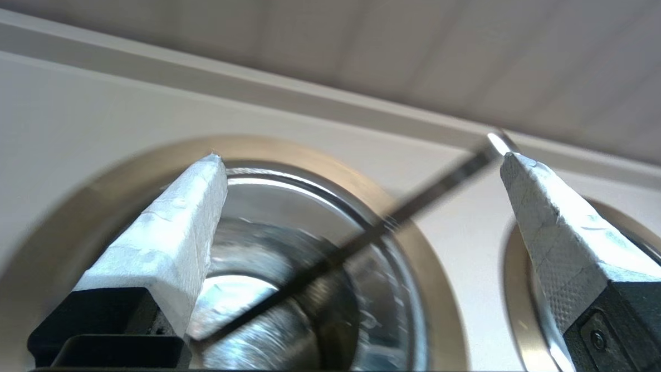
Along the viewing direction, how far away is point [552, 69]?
34.4 centimeters

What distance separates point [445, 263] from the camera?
31.5 centimeters

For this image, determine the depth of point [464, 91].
36.5 centimeters

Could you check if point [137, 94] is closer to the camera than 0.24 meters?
no

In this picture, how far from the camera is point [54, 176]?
25.7 centimeters

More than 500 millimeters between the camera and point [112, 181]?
no

